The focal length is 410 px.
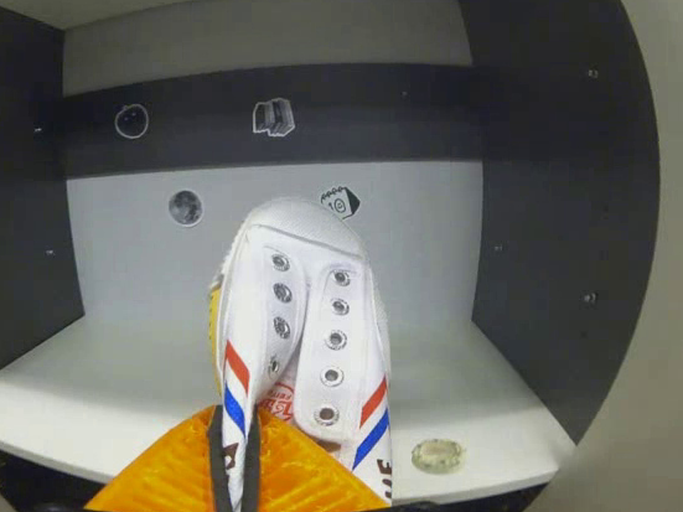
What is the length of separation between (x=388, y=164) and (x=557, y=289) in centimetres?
22.0

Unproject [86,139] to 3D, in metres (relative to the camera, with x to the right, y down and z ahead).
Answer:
(-0.276, -0.149, 0.352)

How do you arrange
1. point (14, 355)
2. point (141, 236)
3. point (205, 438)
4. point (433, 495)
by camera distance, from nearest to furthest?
point (205, 438) → point (433, 495) → point (14, 355) → point (141, 236)

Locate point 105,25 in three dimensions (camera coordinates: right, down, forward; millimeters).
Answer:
(-243, -298, 312)

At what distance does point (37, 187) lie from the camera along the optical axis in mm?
316

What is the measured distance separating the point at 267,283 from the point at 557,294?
240mm

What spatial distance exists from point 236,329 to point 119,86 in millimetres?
370

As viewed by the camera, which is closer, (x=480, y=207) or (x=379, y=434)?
(x=379, y=434)

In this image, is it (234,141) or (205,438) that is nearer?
(205,438)

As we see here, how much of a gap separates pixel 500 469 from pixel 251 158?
380 millimetres

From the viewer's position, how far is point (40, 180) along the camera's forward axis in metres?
0.32

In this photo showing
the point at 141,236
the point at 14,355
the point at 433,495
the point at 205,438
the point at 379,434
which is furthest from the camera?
the point at 141,236

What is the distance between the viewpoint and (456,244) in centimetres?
43.5

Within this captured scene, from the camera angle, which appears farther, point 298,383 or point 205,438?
point 298,383

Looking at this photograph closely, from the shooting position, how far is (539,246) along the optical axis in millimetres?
302

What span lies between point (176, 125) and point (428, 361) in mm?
371

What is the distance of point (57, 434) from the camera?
7.94 inches

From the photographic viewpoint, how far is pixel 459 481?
0.670 ft

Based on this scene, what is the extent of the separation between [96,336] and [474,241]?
44.2 cm

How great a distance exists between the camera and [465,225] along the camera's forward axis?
1.409 ft

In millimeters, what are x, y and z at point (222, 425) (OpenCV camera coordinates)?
(-36, 66, 118)

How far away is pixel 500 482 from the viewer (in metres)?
0.20

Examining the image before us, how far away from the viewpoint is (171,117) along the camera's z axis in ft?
1.18
